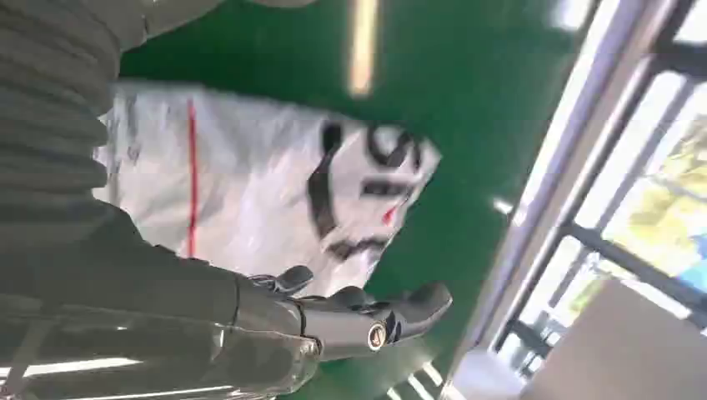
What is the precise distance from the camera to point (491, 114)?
0.313 meters
